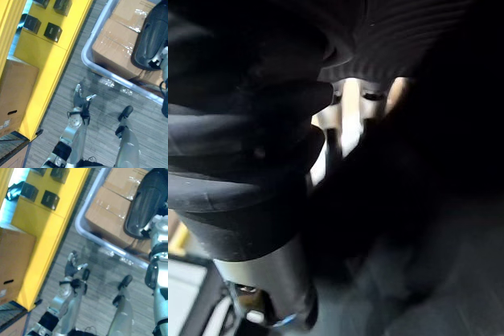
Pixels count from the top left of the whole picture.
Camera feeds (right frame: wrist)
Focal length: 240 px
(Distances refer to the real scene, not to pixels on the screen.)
[request] How far from pixel column 487, row 277 is pixel column 462, row 240?
[reply] around 1.8 cm
[request] What is the depth value of pixel column 408, row 283?
[reply] around 11.7 cm
[request] How far does the camera sit from pixel column 383, row 333?
[reply] around 11.5 cm
[request] I want to know how far pixel column 418, row 317 is from the camera.
[reply] around 11.1 cm
[request] Range to pixel column 411, row 67?
[reply] around 10.9 cm
[request] Find the depth of pixel column 203, row 219.
[reply] around 6.2 cm
[request] In this image, is pixel column 462, row 240 over 20 cm away from the camera? Reply YES or NO.
[reply] NO
